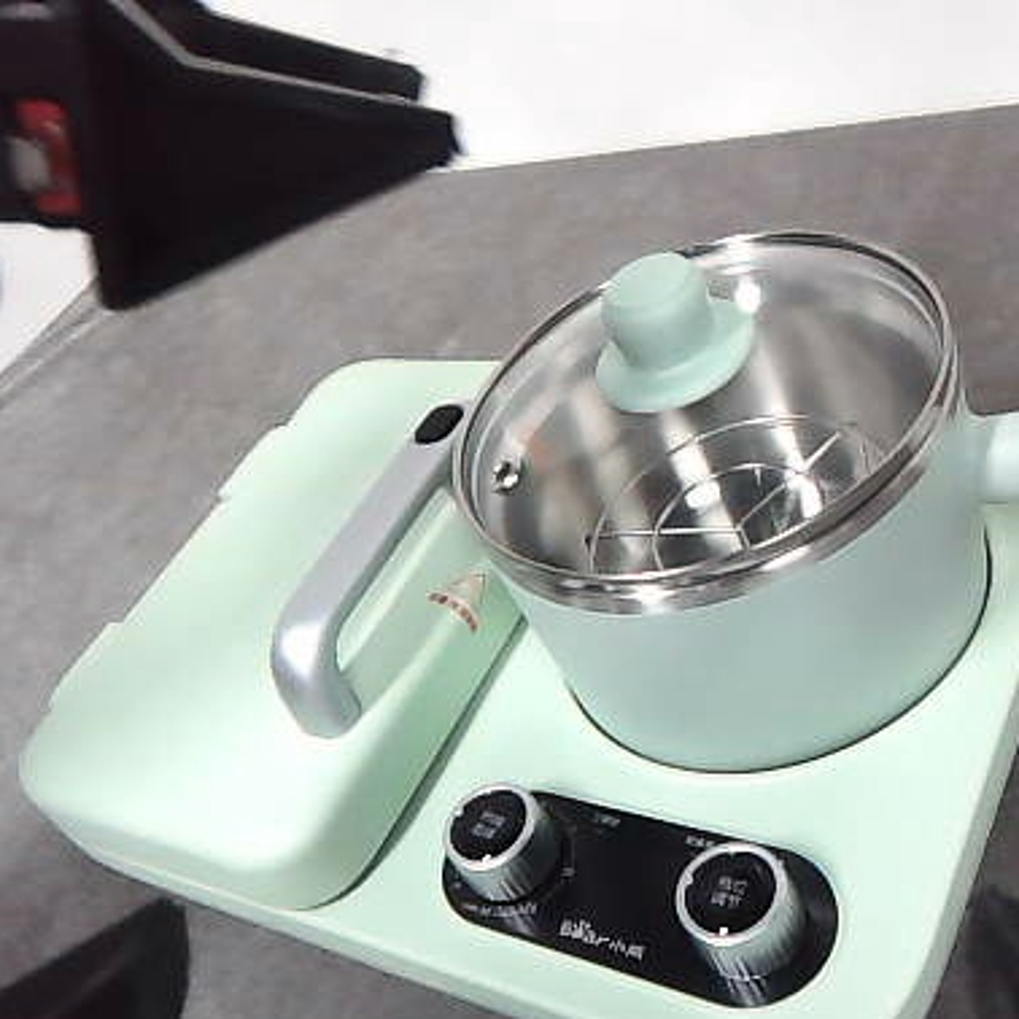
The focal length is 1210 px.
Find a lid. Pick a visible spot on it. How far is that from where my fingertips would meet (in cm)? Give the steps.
Where the fingertips would meet: pixel (586, 934), depth ≈ 12.3 cm
Lid: pixel (696, 432), depth ≈ 36.6 cm
Forward = object depth - fingertip depth = 36.6 - 12.3 = 24.3 cm
Right of the fingertips ≈ 3.5 cm
Down from the fingertips ≈ -9.3 cm
Straight-line distance = sqrt(forward^2 + right^2 + down^2) = sqrt(24.3^2 + 3.5^2 + (-9.3)^2) = 26.3 cm
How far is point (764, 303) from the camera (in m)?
0.389
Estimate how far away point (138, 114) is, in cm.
27.4
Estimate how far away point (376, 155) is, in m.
0.306
